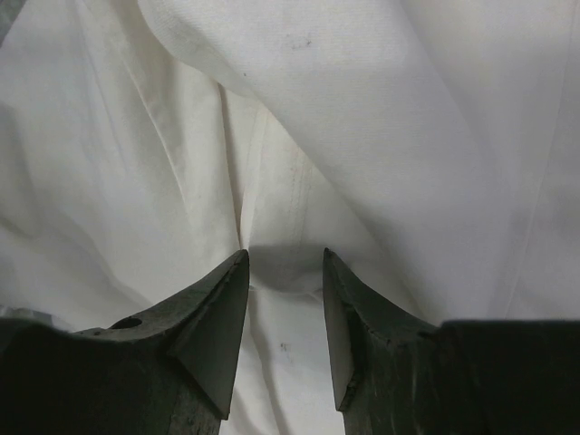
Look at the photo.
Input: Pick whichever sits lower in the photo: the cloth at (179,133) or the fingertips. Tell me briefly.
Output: The fingertips are lower in the photo.
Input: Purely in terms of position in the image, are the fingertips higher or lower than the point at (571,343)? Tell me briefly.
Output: In the image, the fingertips appear higher than the point at (571,343).
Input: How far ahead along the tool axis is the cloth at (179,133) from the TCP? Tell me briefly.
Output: Roughly 36 millimetres ahead of the tips.
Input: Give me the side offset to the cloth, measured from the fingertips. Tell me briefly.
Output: Maybe 42 millimetres to the left.
